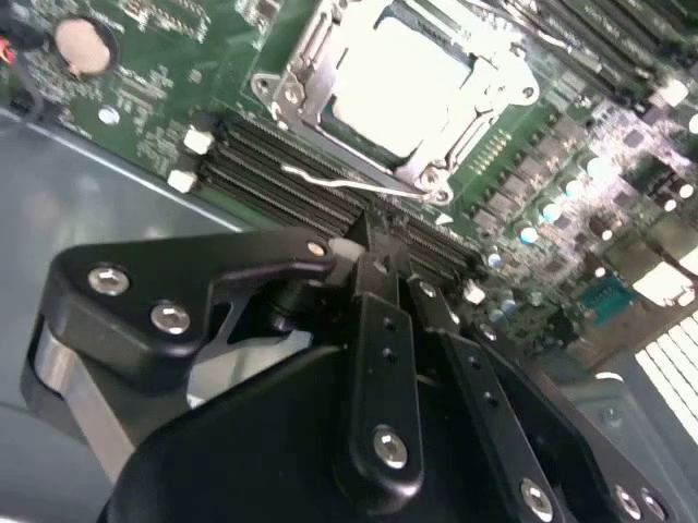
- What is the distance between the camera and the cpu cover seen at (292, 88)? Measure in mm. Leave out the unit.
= 173
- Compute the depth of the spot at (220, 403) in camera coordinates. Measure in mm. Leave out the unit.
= 65
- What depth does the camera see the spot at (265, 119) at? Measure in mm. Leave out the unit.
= 185
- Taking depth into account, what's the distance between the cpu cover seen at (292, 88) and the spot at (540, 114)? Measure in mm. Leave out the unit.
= 104
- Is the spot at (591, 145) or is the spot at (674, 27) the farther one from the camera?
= spot at (591, 145)
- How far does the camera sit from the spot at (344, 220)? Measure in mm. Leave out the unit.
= 211
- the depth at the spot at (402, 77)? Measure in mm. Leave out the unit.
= 168
